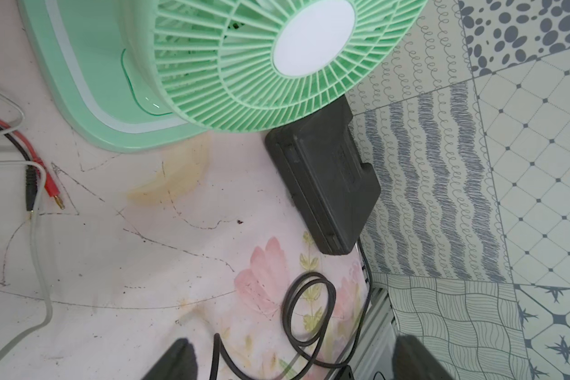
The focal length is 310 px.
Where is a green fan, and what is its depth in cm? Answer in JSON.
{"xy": [266, 18], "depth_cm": 17.1}
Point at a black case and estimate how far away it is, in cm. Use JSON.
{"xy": [325, 185], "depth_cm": 49.1}
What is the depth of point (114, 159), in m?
0.321
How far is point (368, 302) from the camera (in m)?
0.660
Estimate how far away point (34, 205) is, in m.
0.265
